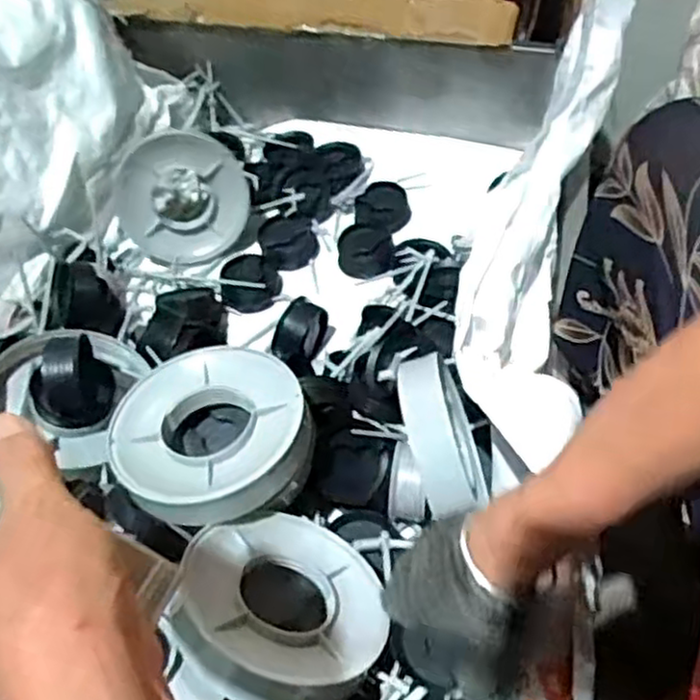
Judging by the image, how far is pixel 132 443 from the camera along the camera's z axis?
0.588 m

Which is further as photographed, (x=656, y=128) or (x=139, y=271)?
(x=139, y=271)

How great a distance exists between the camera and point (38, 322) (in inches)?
32.03

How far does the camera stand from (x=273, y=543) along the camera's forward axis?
0.573 m

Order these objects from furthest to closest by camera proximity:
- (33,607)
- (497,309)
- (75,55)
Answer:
(75,55), (497,309), (33,607)

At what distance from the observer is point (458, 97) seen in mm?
1030

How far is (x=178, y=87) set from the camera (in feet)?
3.435

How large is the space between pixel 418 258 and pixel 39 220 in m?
0.446

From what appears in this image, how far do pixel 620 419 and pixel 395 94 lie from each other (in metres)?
0.789

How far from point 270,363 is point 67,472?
0.214 meters

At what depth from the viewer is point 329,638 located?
1.696 feet

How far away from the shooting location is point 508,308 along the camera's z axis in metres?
0.596

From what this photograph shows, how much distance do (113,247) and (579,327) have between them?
0.632 metres

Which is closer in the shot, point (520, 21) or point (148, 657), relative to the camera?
point (148, 657)

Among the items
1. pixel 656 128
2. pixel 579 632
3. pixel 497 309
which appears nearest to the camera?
pixel 656 128

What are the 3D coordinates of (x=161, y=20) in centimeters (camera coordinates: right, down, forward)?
(-25.7, -44.9, 101.0)

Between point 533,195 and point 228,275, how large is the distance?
1.334 feet

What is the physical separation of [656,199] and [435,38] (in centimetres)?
58.0

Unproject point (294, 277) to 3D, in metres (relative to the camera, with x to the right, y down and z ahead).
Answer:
(-0.071, -0.091, 0.933)

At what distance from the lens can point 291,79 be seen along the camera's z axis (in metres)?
1.066

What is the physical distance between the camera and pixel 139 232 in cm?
92.5

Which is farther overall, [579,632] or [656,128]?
[579,632]

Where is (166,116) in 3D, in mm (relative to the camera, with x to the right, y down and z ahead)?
(-258, -328, 1040)
